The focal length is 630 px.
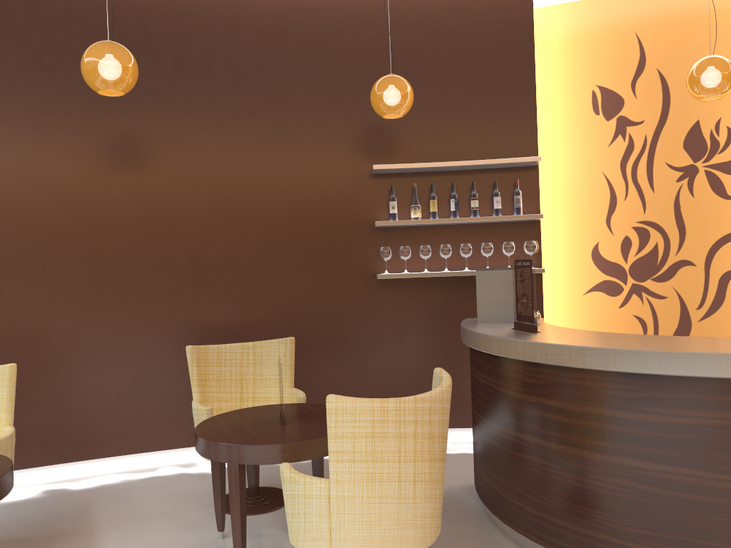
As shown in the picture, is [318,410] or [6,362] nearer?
[318,410]

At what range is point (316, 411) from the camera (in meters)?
3.57

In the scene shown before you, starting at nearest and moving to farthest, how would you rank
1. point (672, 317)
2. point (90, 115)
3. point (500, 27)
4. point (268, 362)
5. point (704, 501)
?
point (704, 501), point (268, 362), point (90, 115), point (500, 27), point (672, 317)

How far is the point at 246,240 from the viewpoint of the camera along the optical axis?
5.11 meters

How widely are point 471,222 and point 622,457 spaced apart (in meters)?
2.69

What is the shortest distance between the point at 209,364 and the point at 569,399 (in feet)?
7.80

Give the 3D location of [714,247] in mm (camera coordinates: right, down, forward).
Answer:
(2964, -228, 5381)

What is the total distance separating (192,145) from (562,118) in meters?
3.29

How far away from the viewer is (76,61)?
4738 mm

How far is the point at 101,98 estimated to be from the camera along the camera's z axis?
4.80 m

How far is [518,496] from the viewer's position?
127 inches

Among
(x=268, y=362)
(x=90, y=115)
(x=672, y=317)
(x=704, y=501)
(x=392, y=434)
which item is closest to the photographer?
(x=392, y=434)

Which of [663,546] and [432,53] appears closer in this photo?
[663,546]

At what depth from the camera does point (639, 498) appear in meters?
2.71

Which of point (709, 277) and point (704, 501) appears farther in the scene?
point (709, 277)

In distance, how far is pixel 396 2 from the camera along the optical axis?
5.22m

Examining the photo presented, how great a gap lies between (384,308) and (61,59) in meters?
3.11

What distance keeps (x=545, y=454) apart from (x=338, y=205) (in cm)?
282

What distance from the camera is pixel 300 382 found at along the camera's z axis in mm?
5207

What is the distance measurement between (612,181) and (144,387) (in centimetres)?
434

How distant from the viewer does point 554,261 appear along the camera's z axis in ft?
19.2

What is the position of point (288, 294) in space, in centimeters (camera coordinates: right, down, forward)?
(-63, 17, 518)

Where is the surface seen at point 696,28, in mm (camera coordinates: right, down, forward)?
(2811, -2089, 5378)
